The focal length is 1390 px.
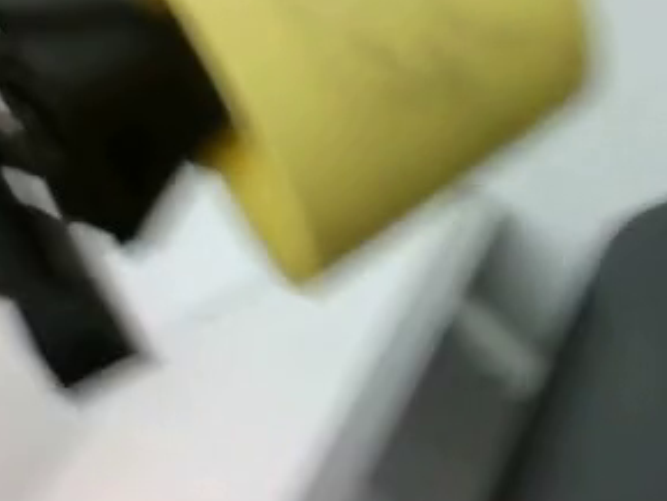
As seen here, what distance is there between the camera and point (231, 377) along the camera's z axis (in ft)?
3.724

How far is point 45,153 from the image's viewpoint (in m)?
0.337

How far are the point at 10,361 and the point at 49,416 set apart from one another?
0.074 m

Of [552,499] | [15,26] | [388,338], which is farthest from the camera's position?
[388,338]

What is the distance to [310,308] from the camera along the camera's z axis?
3.556 feet

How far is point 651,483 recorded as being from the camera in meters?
0.670

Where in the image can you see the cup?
[384, 61]

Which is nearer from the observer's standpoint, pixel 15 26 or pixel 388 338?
pixel 15 26

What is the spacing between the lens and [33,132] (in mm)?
338

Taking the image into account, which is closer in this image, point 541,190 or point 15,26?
point 15,26

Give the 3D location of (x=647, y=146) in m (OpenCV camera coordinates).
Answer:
(0.199, -0.066, 0.872)

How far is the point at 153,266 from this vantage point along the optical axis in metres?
1.432

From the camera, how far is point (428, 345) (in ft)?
3.053

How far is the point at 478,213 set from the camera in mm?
977

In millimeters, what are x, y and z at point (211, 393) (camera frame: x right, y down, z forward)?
(-98, 115, 1149)

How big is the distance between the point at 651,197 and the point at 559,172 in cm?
6.6

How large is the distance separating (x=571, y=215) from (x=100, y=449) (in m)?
0.557

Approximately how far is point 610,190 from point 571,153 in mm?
38
